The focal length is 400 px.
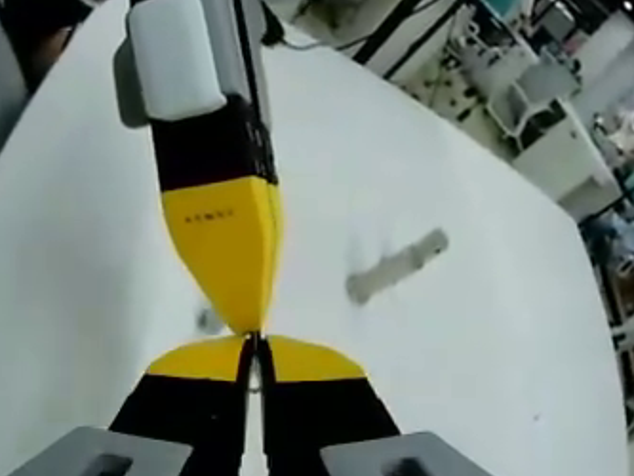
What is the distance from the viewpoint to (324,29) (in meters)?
2.173

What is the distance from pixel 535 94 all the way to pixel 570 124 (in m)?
0.815

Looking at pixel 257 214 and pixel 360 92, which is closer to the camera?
pixel 257 214

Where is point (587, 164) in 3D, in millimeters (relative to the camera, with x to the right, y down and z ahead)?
(2372, -484, 2897)

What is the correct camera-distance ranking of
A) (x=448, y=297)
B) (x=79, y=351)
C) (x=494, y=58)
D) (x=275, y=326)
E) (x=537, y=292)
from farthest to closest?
(x=494, y=58) > (x=537, y=292) > (x=448, y=297) > (x=275, y=326) > (x=79, y=351)

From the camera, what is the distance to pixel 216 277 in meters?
0.106

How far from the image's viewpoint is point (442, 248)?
0.318 meters

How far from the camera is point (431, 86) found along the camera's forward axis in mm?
2642

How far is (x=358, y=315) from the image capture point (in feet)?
1.043

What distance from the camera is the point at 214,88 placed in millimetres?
87

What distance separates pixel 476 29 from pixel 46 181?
3.474 m

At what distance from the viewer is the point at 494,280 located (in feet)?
1.607

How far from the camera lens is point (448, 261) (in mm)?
438

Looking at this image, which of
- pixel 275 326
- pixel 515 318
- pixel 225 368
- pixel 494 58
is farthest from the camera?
pixel 494 58

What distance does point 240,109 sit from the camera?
0.093 meters

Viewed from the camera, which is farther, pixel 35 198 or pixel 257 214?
pixel 35 198

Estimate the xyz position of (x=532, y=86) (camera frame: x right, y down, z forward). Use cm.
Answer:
(156.6, -96.3, 242.6)

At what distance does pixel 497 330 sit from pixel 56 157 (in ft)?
1.559

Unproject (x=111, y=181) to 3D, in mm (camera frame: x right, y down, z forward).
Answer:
(-130, -33, 232)

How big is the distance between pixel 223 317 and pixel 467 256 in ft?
1.369

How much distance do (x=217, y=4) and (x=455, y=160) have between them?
0.557m

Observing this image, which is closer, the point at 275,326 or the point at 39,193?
the point at 39,193

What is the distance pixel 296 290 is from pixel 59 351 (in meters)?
0.165
